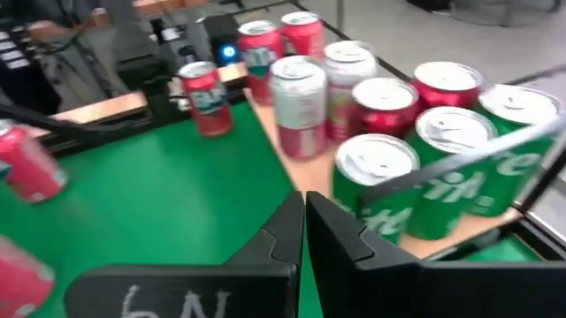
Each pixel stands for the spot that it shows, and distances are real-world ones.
### Determine the distance from the spot at pixel (x=129, y=208) to the spot at pixel (x=212, y=51). Answer in a sentence.
The direct distance between the spot at pixel (x=129, y=208) and the spot at pixel (x=212, y=51) works out to 168.2 cm.

### By how much does the camera's distance to the spot at pixel (x=97, y=123) exceed its distance to the spot at pixel (x=112, y=255)? Answer in a sentence.
Subtracting the depth of the spot at pixel (x=112, y=255) from that of the spot at pixel (x=97, y=123) gives 20.6 cm.

### How far is the spot at pixel (x=547, y=103) away from the spot at pixel (x=112, y=255)? Answer in a sentence.
The Euclidean distance from the spot at pixel (x=547, y=103) to the spot at pixel (x=112, y=255) measures 47.7 cm.

